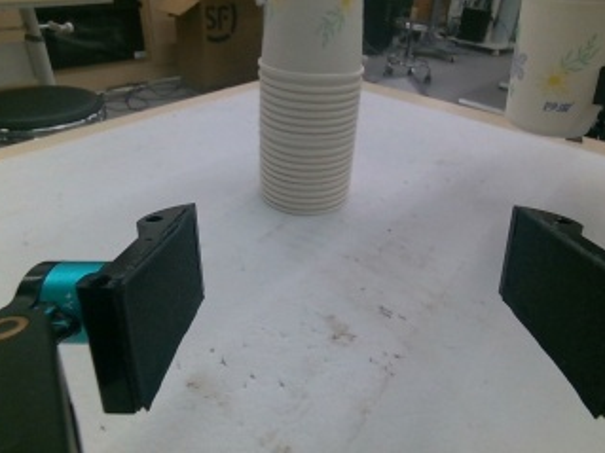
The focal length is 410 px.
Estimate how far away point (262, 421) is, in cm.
17.4
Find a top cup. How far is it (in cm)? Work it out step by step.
Position in the image: (313, 25)
Opposite edges: (264, 36), (361, 36)
Size in pixels = 361 - 264 = 97 px
Real size: about 6.1 cm
Distance from the camera = focal length * real size / size in pixels = 410 * 6.1 / 97 = 25.8 cm
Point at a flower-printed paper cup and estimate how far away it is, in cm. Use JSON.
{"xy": [579, 31], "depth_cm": 22.2}
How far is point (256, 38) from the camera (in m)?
2.54
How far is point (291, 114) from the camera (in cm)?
27.1
